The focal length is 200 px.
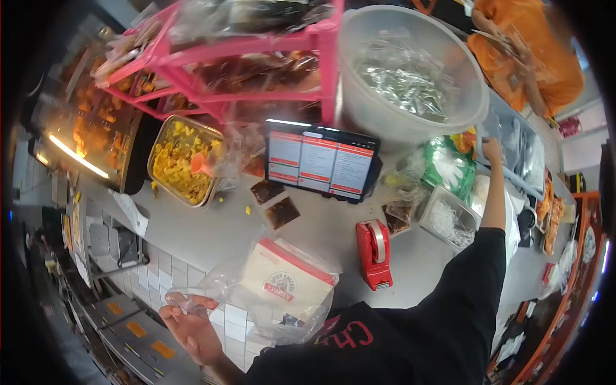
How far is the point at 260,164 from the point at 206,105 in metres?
0.211

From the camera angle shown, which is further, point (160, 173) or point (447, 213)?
point (160, 173)

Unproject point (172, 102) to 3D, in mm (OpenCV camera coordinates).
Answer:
(-481, -293, 502)

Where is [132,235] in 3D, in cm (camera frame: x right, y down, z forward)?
(-165.5, 43.3, 120.4)

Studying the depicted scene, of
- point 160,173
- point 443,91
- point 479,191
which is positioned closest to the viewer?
point 443,91

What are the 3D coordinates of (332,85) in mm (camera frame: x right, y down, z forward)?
(30, -162, 279)

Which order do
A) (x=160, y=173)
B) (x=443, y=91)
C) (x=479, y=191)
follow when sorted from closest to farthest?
(x=443, y=91)
(x=479, y=191)
(x=160, y=173)

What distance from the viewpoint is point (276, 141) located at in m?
0.434

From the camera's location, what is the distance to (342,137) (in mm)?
396

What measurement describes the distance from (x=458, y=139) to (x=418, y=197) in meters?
0.190

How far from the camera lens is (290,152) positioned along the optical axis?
0.441 m

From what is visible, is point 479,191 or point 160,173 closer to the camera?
point 479,191

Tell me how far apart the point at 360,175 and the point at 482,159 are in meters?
0.352

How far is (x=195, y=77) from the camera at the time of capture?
0.316 m

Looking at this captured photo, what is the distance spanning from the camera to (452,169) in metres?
0.410

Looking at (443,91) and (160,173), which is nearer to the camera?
(443,91)

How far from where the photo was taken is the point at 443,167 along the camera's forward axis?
1.374 ft

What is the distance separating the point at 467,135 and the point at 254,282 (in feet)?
2.014

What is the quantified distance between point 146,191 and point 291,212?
1.795 feet

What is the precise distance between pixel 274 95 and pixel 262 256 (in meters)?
0.302

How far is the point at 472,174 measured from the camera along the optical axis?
1.333ft

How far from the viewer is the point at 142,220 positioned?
514mm

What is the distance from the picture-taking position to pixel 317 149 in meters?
0.424
